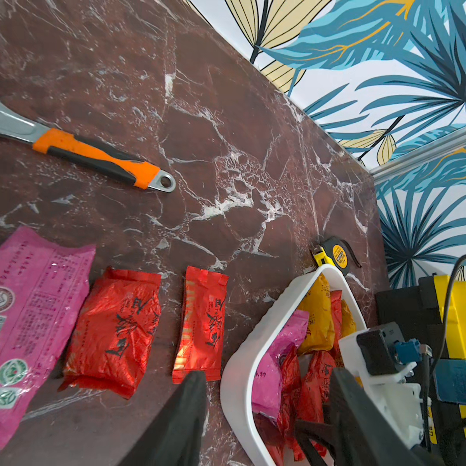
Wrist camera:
To tow the pink sachet at (2, 332) further from the centre of the photo, which side of it should the rope be tied to, left or right? Answer: left
Ignoring the half of the frame that the yellow tea bag at (315, 303) is in, which half remains to look at, left or right? Answer: left
